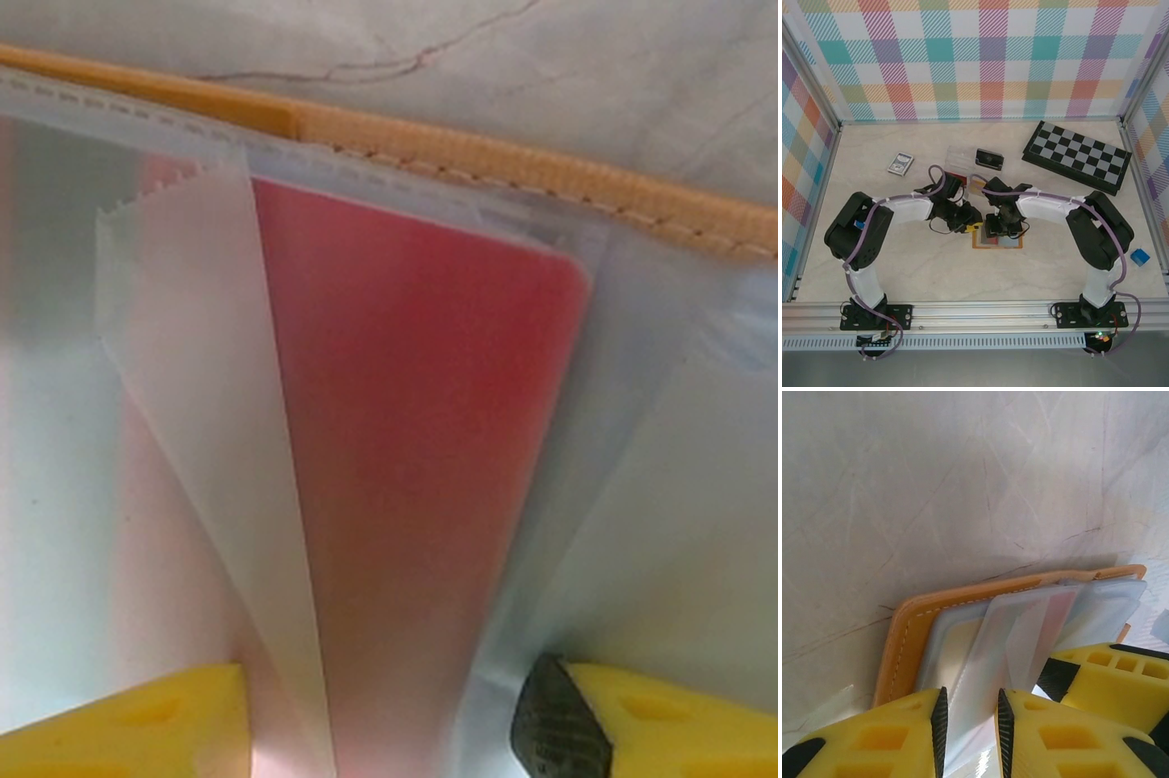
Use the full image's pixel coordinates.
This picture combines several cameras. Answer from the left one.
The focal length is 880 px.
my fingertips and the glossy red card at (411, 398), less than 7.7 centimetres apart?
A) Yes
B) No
A)
